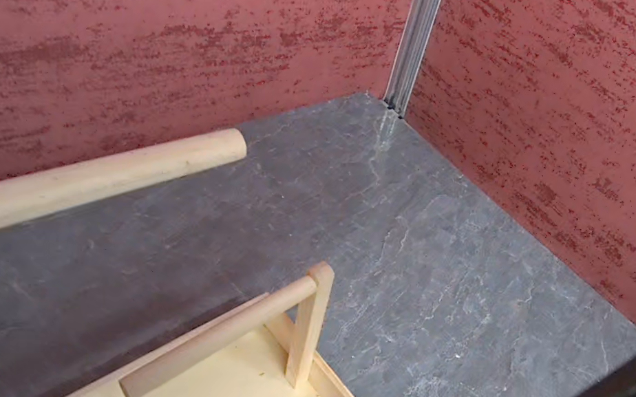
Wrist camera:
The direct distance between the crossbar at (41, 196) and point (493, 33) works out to 66 centimeters.
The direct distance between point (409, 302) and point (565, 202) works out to 34 centimeters.
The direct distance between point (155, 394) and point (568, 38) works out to 64 centimeters.
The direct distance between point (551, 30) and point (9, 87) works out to 64 centimeters.
